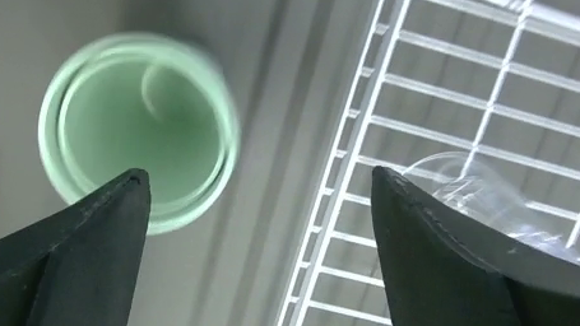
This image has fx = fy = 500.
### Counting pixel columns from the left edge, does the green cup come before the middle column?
Yes

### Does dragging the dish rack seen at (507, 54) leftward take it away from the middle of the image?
No

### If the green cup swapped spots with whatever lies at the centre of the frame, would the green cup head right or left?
Right

